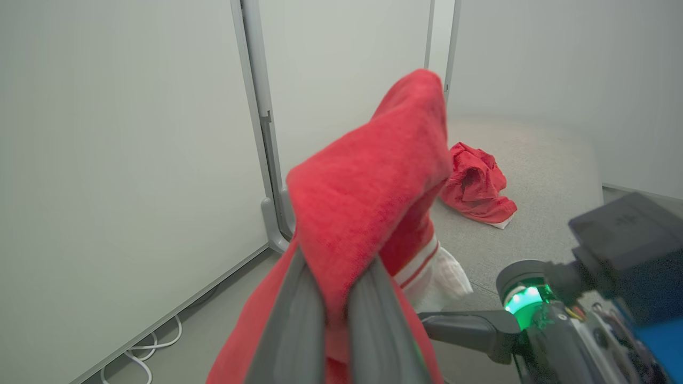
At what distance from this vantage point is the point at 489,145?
78.8 centimetres

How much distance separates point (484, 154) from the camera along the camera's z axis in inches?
20.13

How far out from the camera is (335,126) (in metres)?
1.008

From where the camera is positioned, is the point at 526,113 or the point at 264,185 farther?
the point at 526,113

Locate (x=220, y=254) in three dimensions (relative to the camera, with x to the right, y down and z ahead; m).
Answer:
(-0.348, 0.204, 0.747)

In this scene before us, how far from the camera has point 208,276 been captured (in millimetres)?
733

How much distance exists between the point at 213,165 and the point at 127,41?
11.96 inches

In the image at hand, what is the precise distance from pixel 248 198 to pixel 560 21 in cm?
137.4

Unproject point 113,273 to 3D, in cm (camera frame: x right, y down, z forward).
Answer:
(-48.5, 19.2, 53.6)

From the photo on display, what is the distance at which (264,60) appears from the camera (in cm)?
69.8

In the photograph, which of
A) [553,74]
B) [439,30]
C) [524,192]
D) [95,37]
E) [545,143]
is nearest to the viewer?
[95,37]

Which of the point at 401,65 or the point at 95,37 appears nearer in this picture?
the point at 95,37

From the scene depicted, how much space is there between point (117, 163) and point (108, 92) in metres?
0.135

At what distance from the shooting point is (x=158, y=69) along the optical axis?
51.3 cm

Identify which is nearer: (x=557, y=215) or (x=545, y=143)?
(x=557, y=215)

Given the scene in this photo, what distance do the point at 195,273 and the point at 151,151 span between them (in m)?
0.348

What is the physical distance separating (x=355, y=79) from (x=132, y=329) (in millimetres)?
1022

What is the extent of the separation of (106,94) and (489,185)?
0.703 metres

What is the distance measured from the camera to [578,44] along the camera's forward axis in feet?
3.250

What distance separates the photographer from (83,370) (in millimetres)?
523

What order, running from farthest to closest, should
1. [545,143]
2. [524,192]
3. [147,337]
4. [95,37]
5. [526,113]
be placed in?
[526,113], [545,143], [147,337], [524,192], [95,37]

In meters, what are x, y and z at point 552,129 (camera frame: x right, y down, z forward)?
(0.812, -0.209, 0.984)

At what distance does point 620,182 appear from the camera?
3.475ft
